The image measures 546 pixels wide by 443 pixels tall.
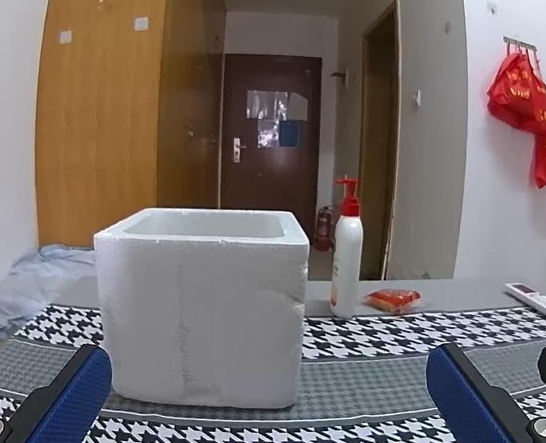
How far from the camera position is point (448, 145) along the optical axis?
1.595m

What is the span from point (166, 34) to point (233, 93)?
251.1 centimetres

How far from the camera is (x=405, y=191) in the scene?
6.946 feet

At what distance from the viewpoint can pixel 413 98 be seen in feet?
6.487

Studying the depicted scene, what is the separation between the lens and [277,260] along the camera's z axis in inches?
11.81

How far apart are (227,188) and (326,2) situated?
87.91 inches

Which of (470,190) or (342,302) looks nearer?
(342,302)

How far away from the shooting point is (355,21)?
10.226 feet

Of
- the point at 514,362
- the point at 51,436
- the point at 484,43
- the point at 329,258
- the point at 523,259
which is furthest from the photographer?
the point at 329,258

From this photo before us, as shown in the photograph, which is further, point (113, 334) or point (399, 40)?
point (399, 40)

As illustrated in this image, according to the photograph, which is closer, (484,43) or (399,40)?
(484,43)

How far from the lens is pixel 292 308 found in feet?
1.014

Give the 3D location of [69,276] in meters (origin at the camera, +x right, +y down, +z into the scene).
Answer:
(-0.773, 0.203, 1.299)

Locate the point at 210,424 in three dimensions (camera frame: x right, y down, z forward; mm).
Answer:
(-56, 179, 302)

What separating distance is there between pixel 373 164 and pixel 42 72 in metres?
2.408

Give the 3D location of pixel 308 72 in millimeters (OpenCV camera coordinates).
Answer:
(378, -1608, 3880)

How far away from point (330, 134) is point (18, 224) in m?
3.280

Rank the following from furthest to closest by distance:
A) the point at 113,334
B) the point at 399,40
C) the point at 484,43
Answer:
the point at 399,40 → the point at 484,43 → the point at 113,334

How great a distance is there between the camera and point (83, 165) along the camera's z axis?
1483 millimetres

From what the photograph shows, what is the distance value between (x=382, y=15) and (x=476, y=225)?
1.706 m

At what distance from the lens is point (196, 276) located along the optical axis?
0.978ft

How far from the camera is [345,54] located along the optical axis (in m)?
3.497

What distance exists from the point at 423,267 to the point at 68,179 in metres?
1.744
